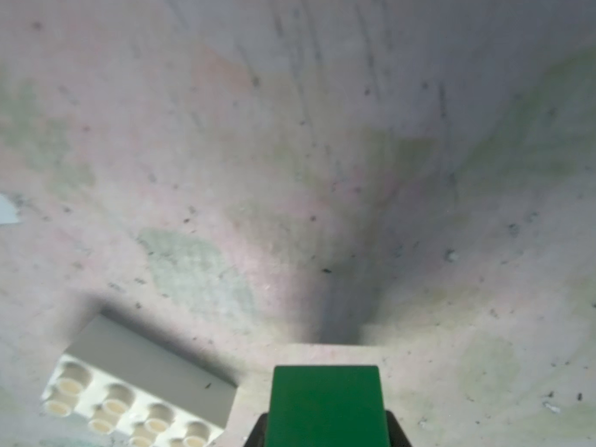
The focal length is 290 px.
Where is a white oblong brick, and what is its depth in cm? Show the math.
Pixel: (143, 393)
Endpoints: (63, 353), (219, 436)
Size in the image = sqrt((219 - 63)^2 + (436 - 353)^2) = 177 px
Real size ≈ 6.4 cm
Distance = focal length * real size / size in the image = 290 * 6.4 / 177 = 10.5 cm
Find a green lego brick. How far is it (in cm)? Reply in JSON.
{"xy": [324, 393], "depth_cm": 8.0}
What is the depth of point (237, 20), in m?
0.068
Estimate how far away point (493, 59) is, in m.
0.070
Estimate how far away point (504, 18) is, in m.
0.066
